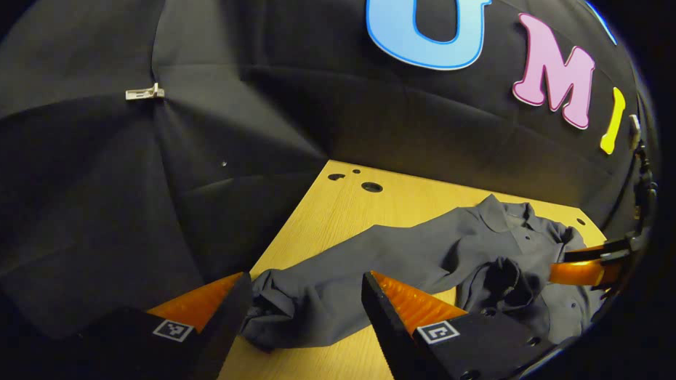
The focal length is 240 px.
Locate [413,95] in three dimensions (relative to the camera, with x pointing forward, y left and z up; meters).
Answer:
(0.503, -0.192, 0.254)

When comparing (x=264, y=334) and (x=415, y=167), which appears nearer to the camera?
(x=264, y=334)

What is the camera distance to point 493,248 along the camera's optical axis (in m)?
0.360

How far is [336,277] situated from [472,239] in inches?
10.73

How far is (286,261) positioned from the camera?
0.305 meters

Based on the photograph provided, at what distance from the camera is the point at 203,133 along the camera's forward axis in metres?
0.499

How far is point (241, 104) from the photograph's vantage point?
524 millimetres

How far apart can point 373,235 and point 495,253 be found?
9.41 inches

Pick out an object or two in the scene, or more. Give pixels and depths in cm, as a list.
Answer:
- outstretched sleeve (280, 302): 21.9 cm

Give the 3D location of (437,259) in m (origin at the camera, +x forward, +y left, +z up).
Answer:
(0.340, -0.163, -0.128)

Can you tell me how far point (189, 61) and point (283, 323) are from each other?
24.19 inches

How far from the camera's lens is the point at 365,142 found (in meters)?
0.632

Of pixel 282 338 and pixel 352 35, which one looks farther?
pixel 352 35

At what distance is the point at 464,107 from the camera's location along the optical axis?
49.2 cm

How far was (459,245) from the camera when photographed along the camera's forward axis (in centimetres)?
35.5

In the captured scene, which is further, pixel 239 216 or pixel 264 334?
pixel 239 216

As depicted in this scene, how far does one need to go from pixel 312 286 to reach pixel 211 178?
1.520ft

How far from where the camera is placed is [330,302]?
23.5cm
